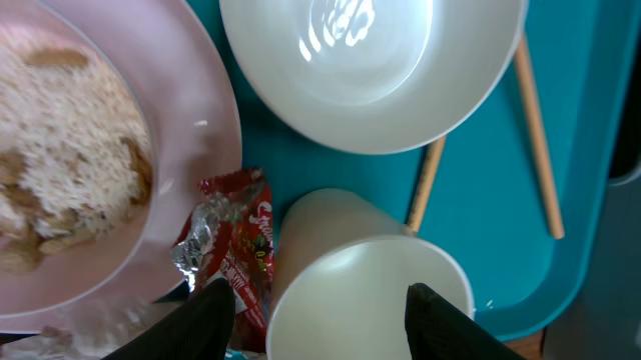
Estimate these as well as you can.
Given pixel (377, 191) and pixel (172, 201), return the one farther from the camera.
pixel (377, 191)

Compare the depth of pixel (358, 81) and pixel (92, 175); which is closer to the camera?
pixel (92, 175)

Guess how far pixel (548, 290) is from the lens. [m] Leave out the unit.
0.237

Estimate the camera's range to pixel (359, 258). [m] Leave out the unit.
0.181

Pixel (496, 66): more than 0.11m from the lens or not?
yes

